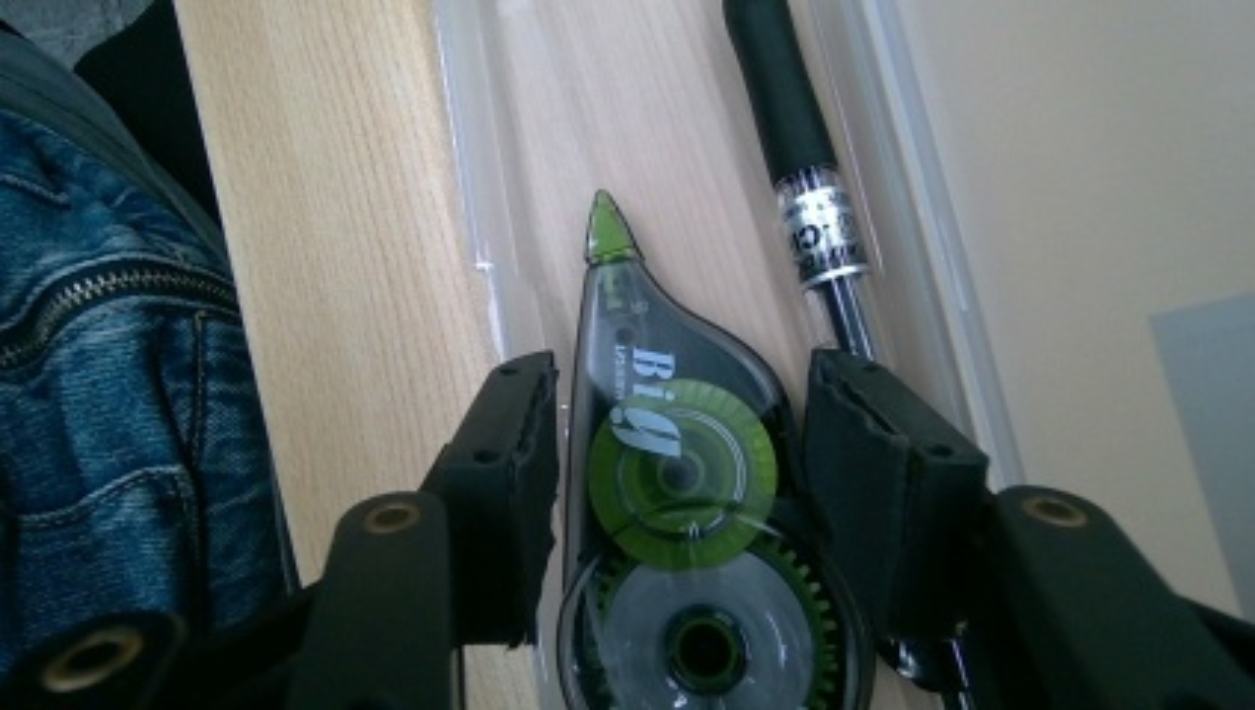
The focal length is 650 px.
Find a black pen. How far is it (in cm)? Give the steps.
Pixel: (812, 199)
Endpoints: (775, 186), (835, 169)
Apparent size = √((835 - 775)² + (186 - 169)²) = 62 px
Physical size ≈ 1.1 cm
Distance = focal length × physical size / apparent size = 650 × 1.1 / 62 = 11.5 cm
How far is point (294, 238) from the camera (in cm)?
13.9
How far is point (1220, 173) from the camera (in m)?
0.109
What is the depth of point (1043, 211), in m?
0.113
